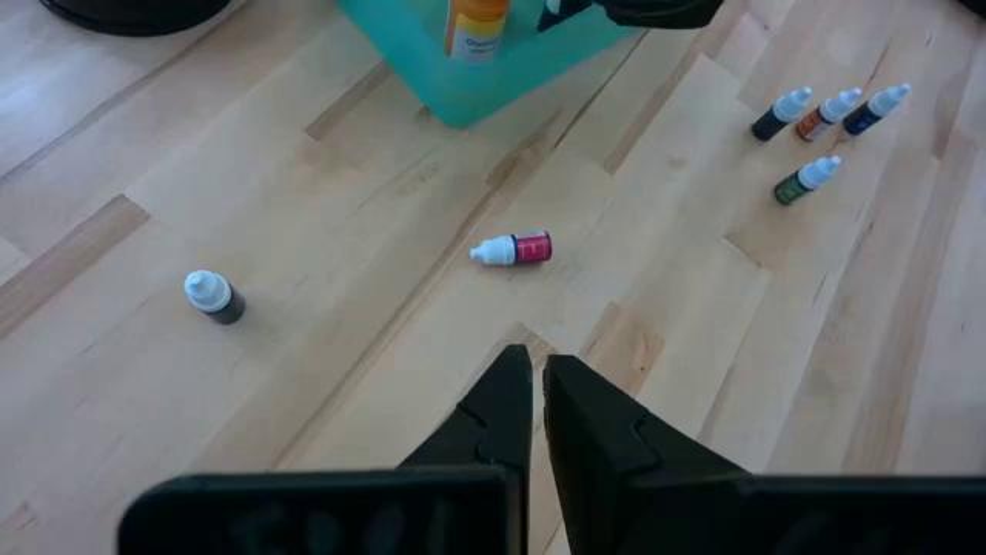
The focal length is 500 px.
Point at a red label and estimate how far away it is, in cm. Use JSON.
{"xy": [532, 241], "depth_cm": 29.7}
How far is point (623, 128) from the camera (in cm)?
36.2
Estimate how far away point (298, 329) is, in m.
0.271
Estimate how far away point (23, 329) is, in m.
0.245
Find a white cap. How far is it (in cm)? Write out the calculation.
Position in the image: (207, 287)
Endpoints: (207, 270), (207, 310)
Apparent span = 310 - 270 = 40 px
Physical span ≈ 2.0 cm
Distance from the camera = focal length * physical span / apparent span = 500 * 2.0 / 40 = 25.0 cm
